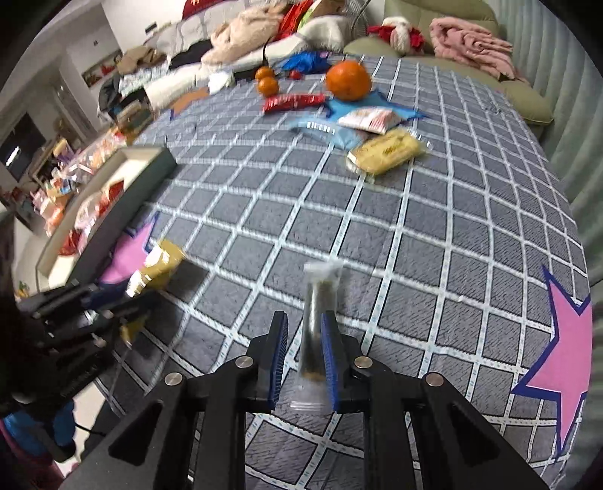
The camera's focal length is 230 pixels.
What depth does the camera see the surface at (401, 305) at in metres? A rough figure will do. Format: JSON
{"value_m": 0.14}

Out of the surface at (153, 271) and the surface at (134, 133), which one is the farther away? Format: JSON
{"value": "surface at (134, 133)"}

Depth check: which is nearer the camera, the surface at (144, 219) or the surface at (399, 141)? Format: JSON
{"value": "surface at (399, 141)"}

